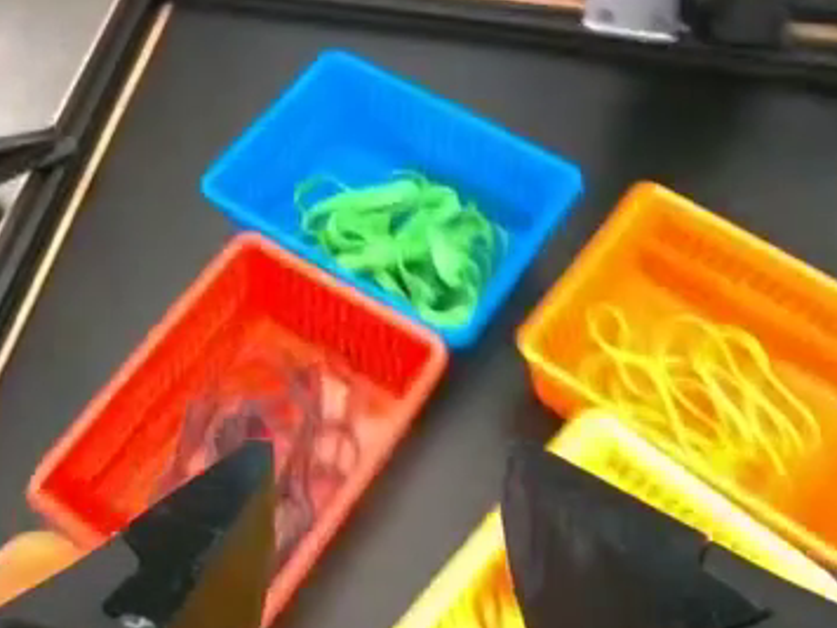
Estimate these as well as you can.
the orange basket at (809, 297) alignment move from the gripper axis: 21 centimetres to the right; 4 centimetres down
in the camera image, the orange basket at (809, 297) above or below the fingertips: above
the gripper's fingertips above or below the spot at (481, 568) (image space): above
